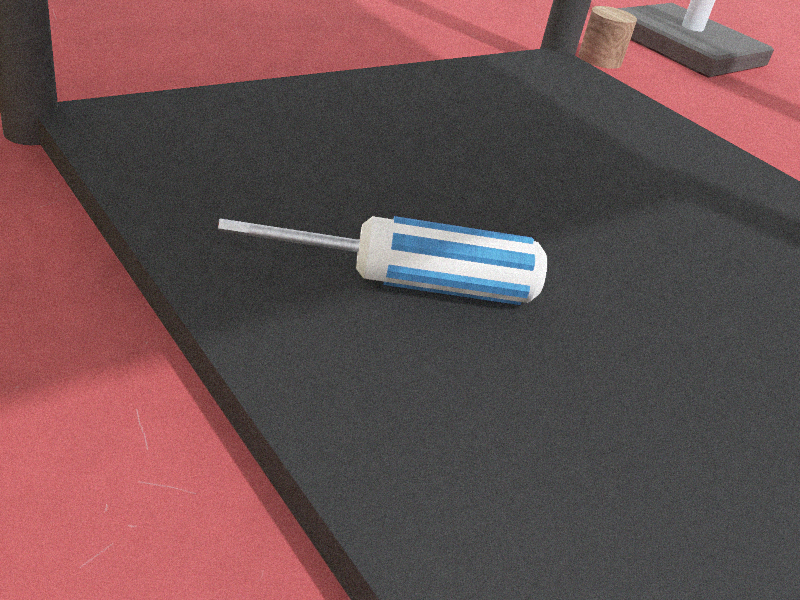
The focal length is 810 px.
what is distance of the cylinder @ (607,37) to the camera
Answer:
50.8 cm
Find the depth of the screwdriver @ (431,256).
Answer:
26.1 cm
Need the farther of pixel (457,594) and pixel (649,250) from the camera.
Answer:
Pixel (649,250)
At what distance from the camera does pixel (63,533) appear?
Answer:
19.4 cm
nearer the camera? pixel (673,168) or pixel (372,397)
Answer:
Pixel (372,397)
